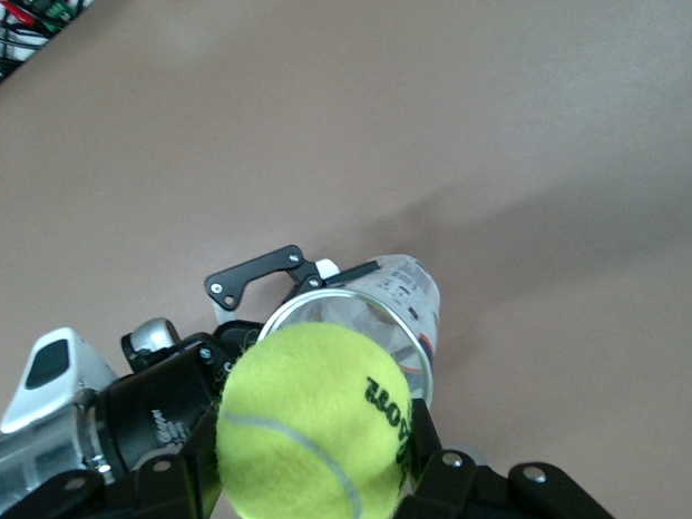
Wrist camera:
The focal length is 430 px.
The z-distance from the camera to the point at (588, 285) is 13.7 in.
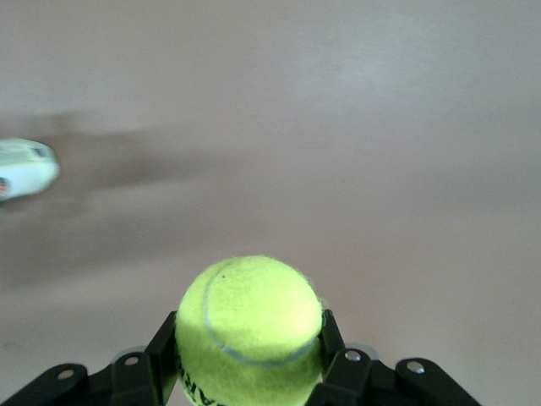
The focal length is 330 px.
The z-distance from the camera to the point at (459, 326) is 22.0 in.
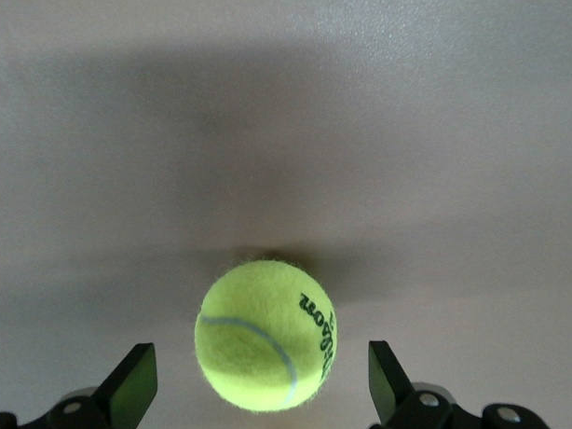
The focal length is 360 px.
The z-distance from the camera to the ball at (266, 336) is 5.8 in.
